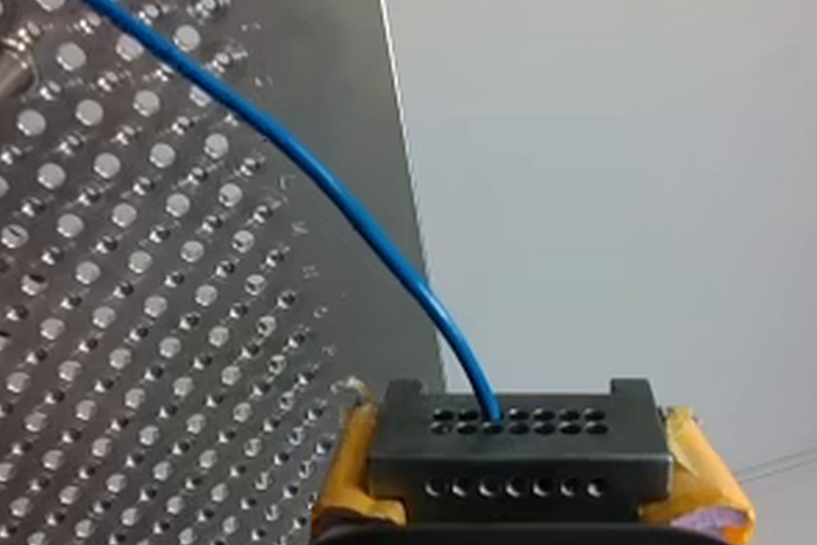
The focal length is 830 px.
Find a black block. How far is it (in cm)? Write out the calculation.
Position in the image: (518, 449)
Edges: (370, 450), (668, 450)
Size in pixels = 668 − 370 = 298 px
Actual size ≈ 4.0 cm
Distance = focal length × actual size ÷ size in pixels = 830 × 4.0 ÷ 298 = 11.1 cm
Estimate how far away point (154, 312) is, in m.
0.35
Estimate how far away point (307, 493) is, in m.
0.41
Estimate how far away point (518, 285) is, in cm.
114.1
